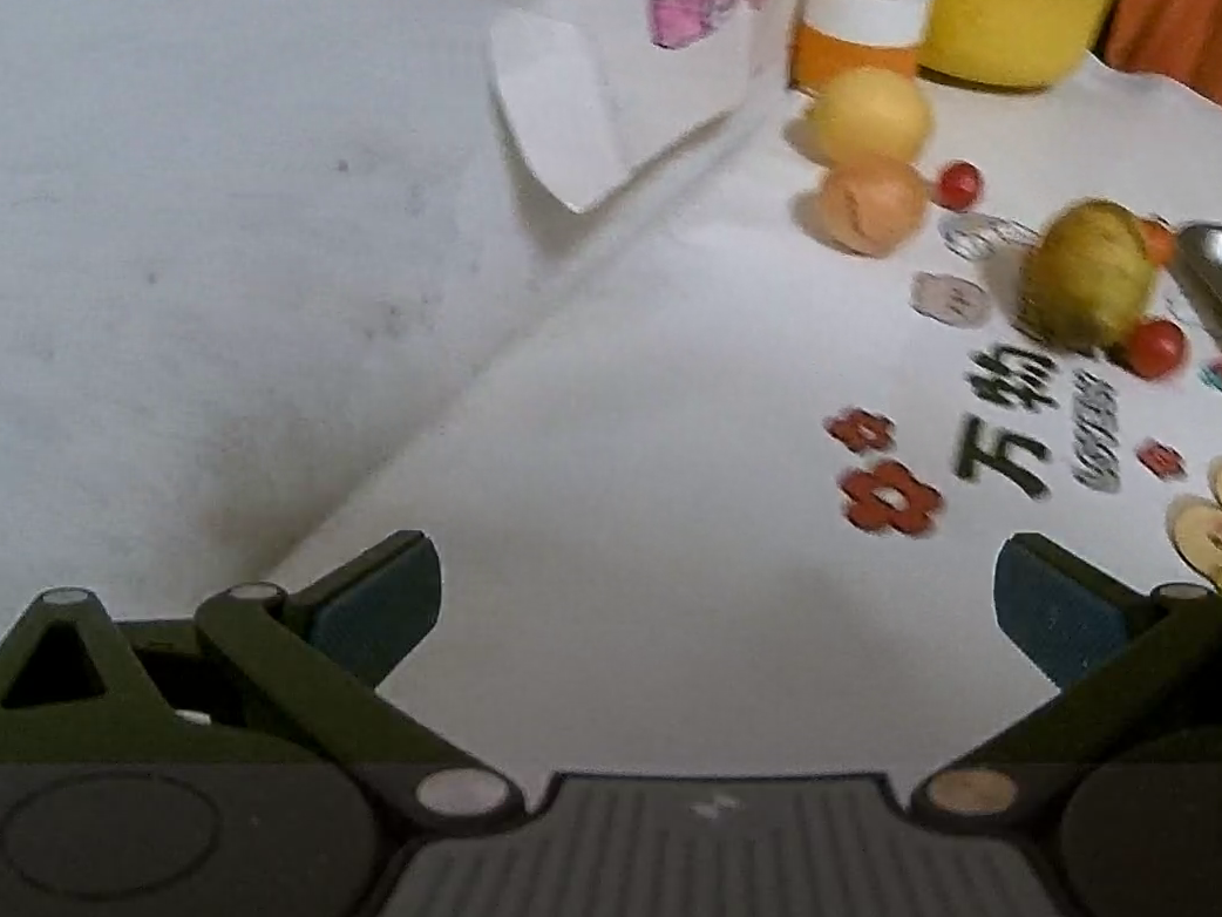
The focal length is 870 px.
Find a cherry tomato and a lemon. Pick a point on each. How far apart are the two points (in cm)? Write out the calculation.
Cherry tomato: pixel (959, 185), depth ≈ 41.6 cm
Lemon: pixel (869, 110), depth ≈ 41.9 cm
Gap in the image plane ≈ 5.8 cm
Depth gap = 41.9 - 41.6 = 0.3 cm
Distance = √(gap in the image plane² + depth gap²) = √(5.8² + 0.3²) = 5.8 cm
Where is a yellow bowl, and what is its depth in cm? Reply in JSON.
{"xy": [1005, 26], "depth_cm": 54.0}
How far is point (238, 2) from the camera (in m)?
0.152
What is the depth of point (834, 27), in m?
0.503
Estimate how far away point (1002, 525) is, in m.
0.247
